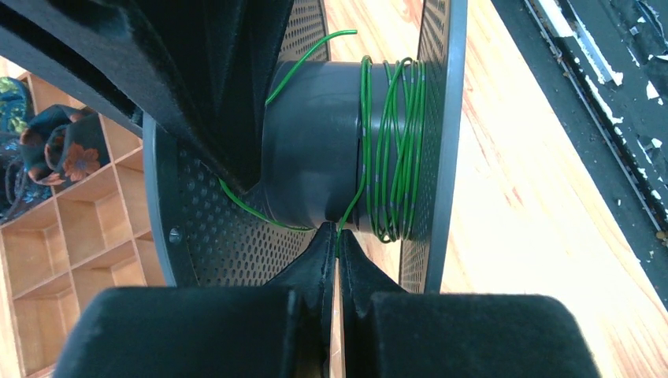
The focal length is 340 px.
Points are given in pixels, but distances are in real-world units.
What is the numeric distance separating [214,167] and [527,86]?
1.012 feet

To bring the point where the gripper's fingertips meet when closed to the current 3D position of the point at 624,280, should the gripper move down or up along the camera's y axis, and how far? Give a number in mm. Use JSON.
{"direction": "down", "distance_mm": 52}

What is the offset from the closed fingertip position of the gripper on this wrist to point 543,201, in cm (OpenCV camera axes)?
(17.5, -1.0, 14.1)

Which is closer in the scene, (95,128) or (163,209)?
(163,209)

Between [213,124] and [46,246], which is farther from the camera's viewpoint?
[46,246]

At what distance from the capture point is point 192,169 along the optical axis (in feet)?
0.300

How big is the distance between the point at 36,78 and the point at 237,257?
476 millimetres

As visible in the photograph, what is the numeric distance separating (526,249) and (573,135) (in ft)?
0.369

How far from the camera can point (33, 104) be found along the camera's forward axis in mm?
399

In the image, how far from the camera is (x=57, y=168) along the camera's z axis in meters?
0.332

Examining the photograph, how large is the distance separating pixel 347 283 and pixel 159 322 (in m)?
0.058

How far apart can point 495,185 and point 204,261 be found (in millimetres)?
270

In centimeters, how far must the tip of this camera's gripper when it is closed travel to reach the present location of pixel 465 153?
20.7

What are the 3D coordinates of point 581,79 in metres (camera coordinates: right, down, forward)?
(0.216, -0.101, 0.300)

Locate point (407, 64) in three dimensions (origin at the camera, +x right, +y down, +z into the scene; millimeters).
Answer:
(25, -47, 124)

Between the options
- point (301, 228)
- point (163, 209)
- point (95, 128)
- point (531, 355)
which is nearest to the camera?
point (531, 355)

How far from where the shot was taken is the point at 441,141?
6.7 centimetres

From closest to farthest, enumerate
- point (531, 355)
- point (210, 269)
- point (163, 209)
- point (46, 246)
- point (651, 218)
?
1. point (531, 355)
2. point (163, 209)
3. point (210, 269)
4. point (651, 218)
5. point (46, 246)

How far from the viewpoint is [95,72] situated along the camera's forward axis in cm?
6.7

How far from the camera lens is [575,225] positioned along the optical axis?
0.923 ft

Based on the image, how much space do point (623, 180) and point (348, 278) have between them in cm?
31.1

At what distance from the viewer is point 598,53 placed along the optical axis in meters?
0.295

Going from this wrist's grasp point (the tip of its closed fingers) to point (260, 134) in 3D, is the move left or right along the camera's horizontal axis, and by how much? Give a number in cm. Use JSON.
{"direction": "left", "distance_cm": 2.6}

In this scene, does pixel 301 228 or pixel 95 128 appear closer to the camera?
pixel 301 228

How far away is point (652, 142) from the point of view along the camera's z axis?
27.5 cm

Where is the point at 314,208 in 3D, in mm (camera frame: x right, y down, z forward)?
(-10, 6, 134)

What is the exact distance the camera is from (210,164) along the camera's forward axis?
0.092 m
